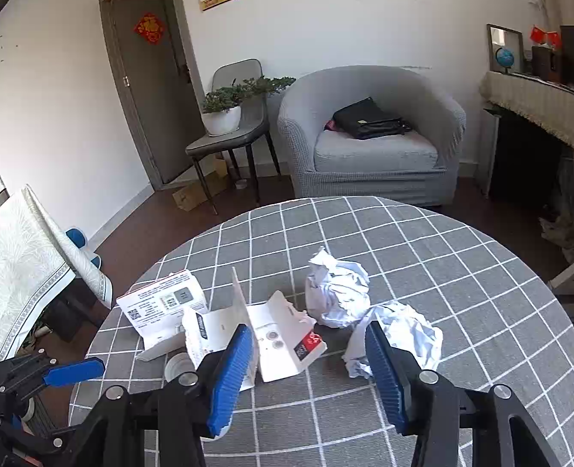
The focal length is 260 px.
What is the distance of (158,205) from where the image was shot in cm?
192.7

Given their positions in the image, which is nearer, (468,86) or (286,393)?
(286,393)

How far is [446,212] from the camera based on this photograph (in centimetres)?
109.7

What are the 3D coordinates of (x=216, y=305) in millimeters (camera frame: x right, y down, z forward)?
(-67, 66, 235)

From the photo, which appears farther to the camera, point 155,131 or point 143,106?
point 155,131

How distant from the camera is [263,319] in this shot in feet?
0.681

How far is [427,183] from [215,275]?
0.920 m

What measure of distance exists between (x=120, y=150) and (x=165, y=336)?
2.229 metres

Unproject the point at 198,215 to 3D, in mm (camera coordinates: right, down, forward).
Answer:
(-554, -119, 1582)

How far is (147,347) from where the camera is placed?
0.663 ft

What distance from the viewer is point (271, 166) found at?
1.756 meters

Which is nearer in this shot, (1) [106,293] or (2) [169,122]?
(1) [106,293]

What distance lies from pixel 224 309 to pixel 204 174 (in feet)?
7.192

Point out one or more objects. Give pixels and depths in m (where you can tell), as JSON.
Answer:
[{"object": "potted plant", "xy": [222, 106], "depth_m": 1.148}, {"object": "grey tub armchair", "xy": [373, 132], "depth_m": 1.000}, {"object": "chair", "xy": [232, 137], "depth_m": 1.227}, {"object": "red paper ornament", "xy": [150, 28]}]

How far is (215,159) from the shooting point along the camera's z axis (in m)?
1.821

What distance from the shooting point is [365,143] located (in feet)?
3.165

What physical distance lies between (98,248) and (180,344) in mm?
1981

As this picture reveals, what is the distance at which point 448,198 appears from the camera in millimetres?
937
